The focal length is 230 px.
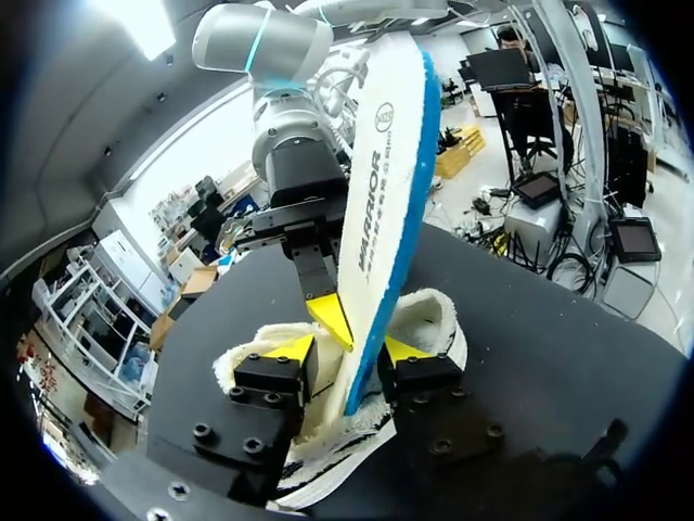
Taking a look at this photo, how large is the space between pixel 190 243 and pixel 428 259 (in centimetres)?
467.6

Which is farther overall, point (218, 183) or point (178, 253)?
point (218, 183)

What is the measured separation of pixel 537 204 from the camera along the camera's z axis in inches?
28.35

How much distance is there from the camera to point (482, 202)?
4.528 feet

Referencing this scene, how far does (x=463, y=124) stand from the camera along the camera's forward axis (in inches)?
121.38

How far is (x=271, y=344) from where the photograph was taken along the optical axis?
11.5 centimetres

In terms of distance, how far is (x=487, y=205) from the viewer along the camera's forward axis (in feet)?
4.369

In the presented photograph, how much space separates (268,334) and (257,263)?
42.7 cm

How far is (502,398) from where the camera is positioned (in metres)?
0.111

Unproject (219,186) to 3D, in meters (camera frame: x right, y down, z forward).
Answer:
(-2.522, -1.327, 3.811)

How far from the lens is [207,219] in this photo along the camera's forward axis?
2.897 meters

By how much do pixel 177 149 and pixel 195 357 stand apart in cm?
483.4

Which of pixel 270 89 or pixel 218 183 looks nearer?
pixel 270 89

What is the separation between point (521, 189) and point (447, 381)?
1.109 meters

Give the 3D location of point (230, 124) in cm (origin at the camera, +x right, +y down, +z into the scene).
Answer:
(-235.2, -257.4, 356.0)

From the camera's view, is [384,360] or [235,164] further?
[235,164]

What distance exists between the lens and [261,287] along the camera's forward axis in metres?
0.412

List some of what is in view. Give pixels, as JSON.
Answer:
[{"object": "blue-edged insole", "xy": [385, 163]}]
